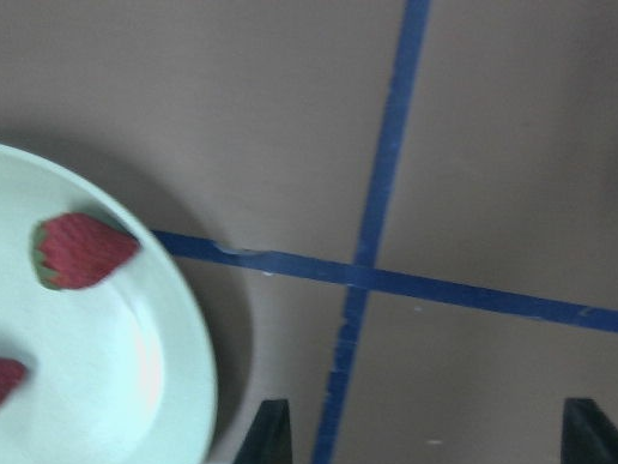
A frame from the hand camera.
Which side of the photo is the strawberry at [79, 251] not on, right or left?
right
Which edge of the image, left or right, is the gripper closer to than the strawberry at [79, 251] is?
right
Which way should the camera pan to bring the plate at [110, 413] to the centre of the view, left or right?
left
